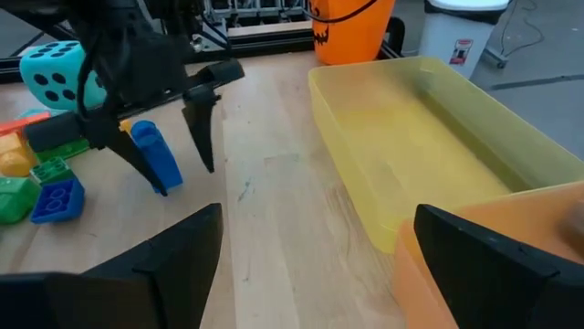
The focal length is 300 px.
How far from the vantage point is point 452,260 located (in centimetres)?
8.5

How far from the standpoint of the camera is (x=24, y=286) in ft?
0.117

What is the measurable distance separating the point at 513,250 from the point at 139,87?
23.0 cm

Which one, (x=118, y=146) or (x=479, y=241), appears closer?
(x=479, y=241)

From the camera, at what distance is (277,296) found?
0.774 ft

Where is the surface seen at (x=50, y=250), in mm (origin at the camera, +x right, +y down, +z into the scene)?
(-224, 78, 268)

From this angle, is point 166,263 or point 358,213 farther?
point 358,213

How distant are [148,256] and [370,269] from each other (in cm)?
21.9

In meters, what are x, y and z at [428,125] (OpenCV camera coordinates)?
(0.179, -0.053, 0.390)

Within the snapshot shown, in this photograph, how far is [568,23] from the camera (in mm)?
2901

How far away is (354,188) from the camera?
283mm

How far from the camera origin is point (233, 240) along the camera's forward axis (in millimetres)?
274

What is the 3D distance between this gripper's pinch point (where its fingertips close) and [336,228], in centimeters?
17.9

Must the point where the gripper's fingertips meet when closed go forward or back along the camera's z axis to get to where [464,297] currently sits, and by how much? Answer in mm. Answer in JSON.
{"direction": "back", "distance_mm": 29}

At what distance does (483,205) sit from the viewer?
216 millimetres

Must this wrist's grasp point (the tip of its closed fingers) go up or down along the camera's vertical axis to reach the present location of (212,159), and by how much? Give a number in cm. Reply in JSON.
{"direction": "up", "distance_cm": 2.5}

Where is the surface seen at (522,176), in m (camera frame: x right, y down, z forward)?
(0.231, 0.011, 0.294)

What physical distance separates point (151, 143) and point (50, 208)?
0.386 feet

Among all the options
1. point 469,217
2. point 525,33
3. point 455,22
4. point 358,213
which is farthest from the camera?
point 525,33

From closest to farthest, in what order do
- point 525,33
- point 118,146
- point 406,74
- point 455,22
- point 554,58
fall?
point 118,146
point 406,74
point 455,22
point 554,58
point 525,33

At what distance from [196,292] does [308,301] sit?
0.556 ft

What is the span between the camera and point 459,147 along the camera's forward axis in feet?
1.166

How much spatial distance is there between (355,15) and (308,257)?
36.5 cm

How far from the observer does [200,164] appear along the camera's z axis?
13.80 inches

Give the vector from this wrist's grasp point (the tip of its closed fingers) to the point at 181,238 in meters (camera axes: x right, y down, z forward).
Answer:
(-0.040, 0.000, -0.032)

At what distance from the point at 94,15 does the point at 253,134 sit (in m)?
0.213

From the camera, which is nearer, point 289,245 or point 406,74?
point 289,245
